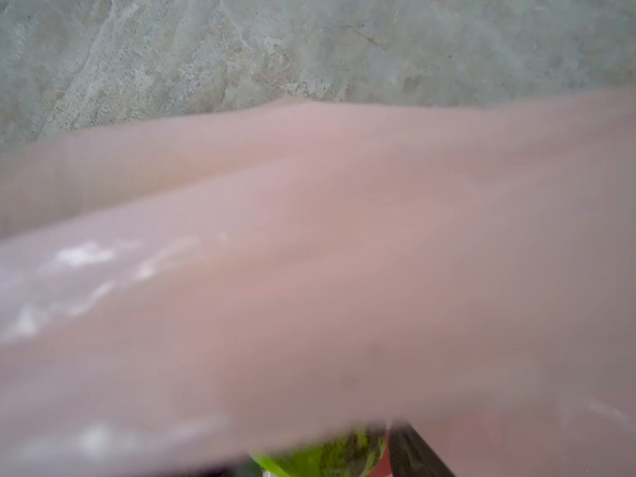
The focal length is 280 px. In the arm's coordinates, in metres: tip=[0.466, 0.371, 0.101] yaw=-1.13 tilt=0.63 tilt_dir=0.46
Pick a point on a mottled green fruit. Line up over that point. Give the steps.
Mottled green fruit: pixel (326, 468)
Spot straight below the gripper: (290, 383)
Error right in the image ≈ 0.013 m
Error up in the image ≈ -0.008 m
Image right, in the arm's axes = (cos(yaw), sin(yaw)) = (cos(-1.13), sin(-1.13)) = (0.427, -0.904)
Image up, in the arm's axes = (-sin(yaw), cos(yaw)) = (0.904, 0.427)
Move = error right × image right + error up × image up = 0.013 × (0.427, -0.904) + (-0.008) × (0.904, 0.427) = (-0.002, -0.015) m
New position = tip + move = (0.466, 0.371) + (-0.002, -0.015) = (0.464, 0.356) m
Length of the move = √((-0.002)² + (-0.015)²) = 0.015 m
Lined up to begin with (within 0.02 m)? 0.015 < 0.02, so yes
